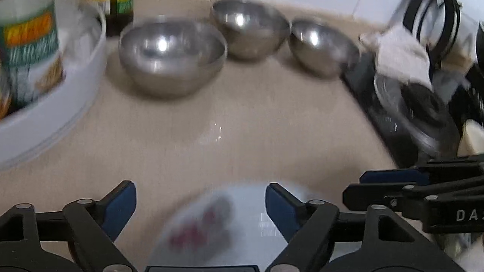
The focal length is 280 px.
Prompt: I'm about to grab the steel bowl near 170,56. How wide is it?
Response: Something like 4.2 inches.

